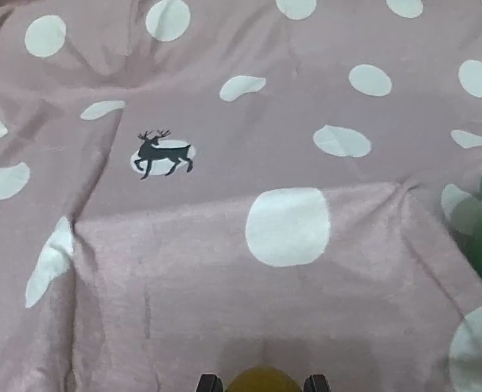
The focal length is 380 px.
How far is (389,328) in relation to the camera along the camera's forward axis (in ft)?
0.725

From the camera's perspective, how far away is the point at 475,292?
211 mm

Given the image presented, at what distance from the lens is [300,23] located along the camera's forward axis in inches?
22.20

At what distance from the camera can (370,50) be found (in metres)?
0.568

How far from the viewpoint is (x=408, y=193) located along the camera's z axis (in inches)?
11.64

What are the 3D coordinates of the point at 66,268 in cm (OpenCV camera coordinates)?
(-12.0, 4.4, 23.6)

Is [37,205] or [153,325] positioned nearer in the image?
[153,325]

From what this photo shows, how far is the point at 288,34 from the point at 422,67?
226 mm

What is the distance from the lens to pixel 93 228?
266 mm

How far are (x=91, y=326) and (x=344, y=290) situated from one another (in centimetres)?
17.4

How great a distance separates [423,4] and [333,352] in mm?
639

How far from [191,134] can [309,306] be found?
26.2 centimetres

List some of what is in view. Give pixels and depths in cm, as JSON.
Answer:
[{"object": "pink spotted cloth", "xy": [144, 268], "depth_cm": 26.2}]

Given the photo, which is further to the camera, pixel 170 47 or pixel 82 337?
pixel 170 47

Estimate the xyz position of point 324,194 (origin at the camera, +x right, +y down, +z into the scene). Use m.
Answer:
(0.066, -0.002, 0.295)

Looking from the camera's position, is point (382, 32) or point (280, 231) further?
point (382, 32)

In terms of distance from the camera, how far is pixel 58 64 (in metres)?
0.514

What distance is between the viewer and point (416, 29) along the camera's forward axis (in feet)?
1.860
